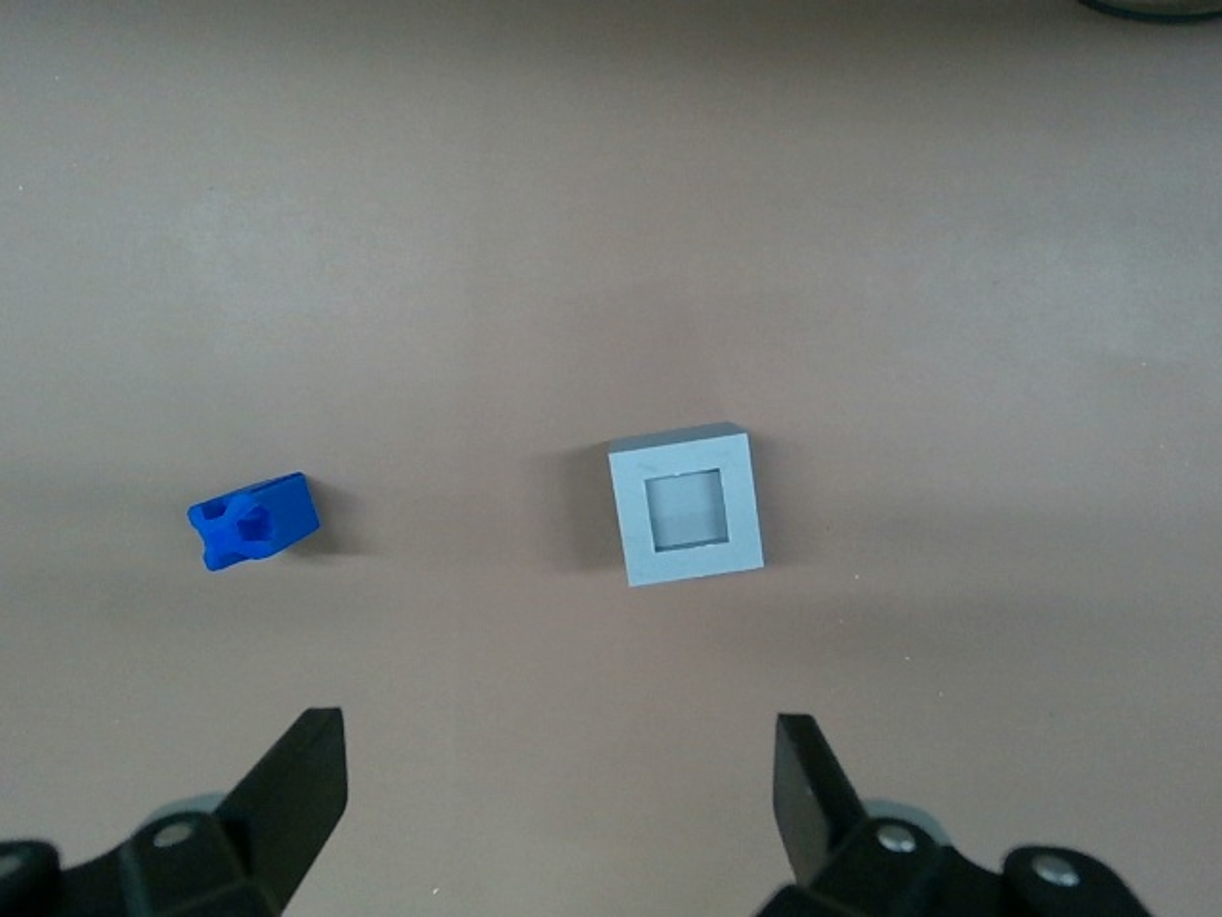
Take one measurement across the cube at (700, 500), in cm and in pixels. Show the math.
Physical size ≈ 9.1 cm
Edge pixels: (617, 513), (755, 493)
Apparent size = √((755 - 617)² + (513 - 493)²) = 139 px
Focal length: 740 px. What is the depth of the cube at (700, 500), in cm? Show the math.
Depth = focal length × physical size / apparent size = 740 × 9.1 / 139 = 48.4 cm
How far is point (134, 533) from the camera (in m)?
0.563
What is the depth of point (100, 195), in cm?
52.9
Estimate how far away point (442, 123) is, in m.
0.523
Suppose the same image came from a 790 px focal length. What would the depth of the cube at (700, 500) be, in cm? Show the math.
Depth = focal length × physical size / apparent size = 790 × 9.1 / 139 = 51.7 cm
